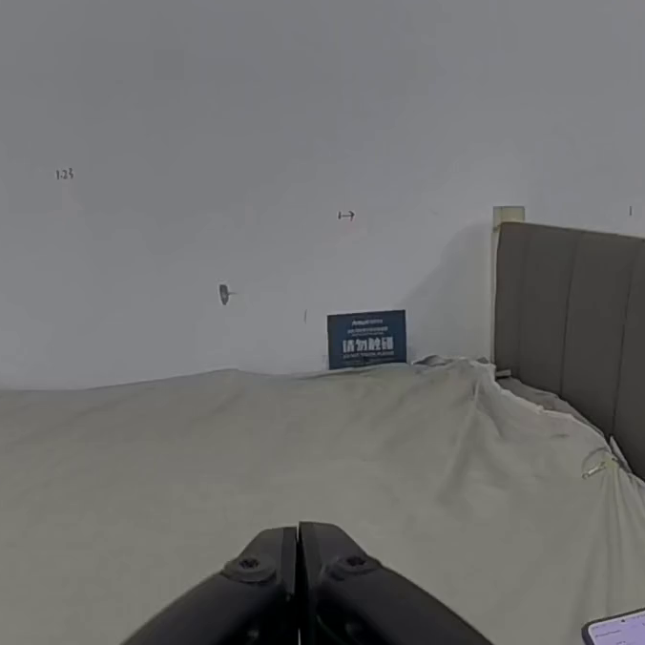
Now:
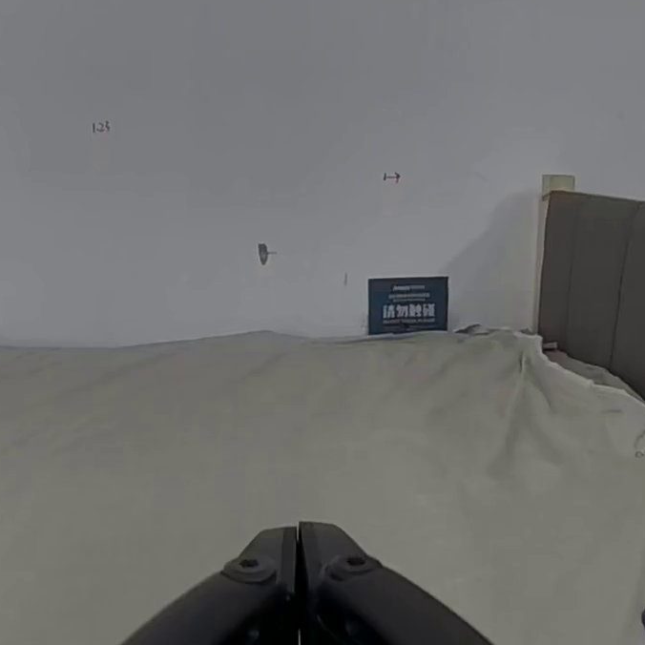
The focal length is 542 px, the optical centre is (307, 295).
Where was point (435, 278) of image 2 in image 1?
[393, 311]
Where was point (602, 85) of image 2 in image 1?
[551, 115]
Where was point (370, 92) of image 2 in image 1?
[323, 133]
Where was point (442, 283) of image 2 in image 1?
[399, 317]
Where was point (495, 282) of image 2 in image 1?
[452, 314]
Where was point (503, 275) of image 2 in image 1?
[459, 305]
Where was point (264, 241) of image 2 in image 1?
[225, 282]
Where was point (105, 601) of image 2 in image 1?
[75, 629]
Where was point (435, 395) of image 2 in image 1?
[390, 426]
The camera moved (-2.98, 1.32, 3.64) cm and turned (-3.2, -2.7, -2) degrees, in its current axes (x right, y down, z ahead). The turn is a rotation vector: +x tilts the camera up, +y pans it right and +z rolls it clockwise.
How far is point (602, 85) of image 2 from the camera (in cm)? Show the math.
In image 1: (551, 115)
Lens distortion: too large to triangulate
Depth by eye ≈ 105.8 cm
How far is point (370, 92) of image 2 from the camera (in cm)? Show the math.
In image 1: (323, 133)
Lens distortion: too large to triangulate
Depth by eye ≈ 105.9 cm
